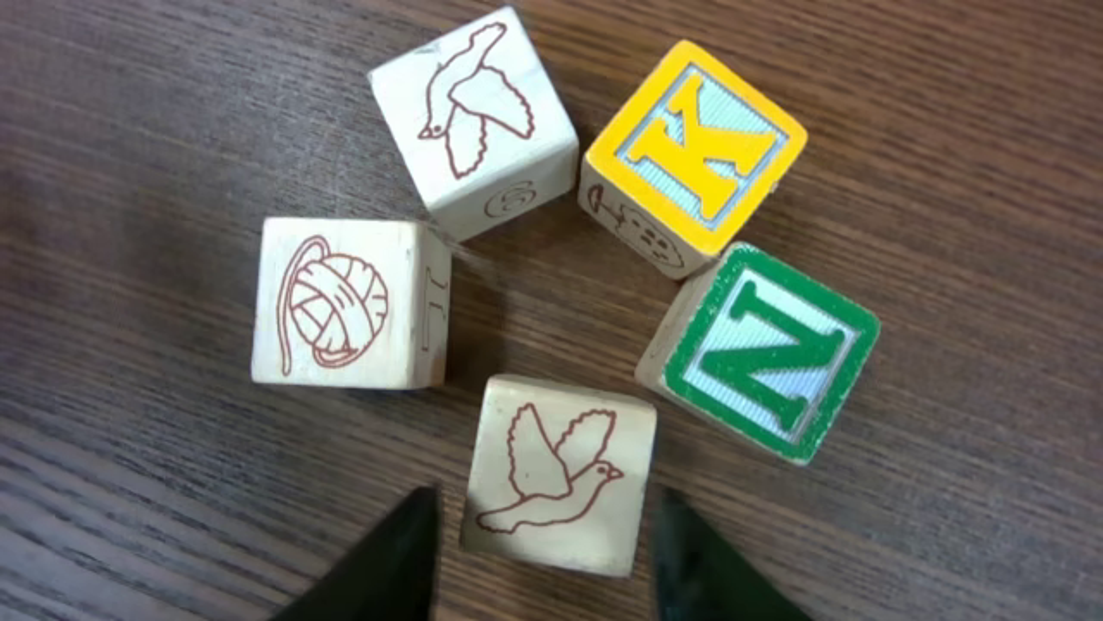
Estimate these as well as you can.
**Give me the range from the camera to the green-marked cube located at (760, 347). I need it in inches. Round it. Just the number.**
4

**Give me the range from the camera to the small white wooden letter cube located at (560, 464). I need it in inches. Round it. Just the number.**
4

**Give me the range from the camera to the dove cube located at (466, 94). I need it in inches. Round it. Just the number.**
4

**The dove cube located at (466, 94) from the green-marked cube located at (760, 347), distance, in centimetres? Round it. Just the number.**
7

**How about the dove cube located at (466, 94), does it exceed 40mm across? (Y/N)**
N

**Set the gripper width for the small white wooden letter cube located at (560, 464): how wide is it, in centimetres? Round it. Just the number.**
3

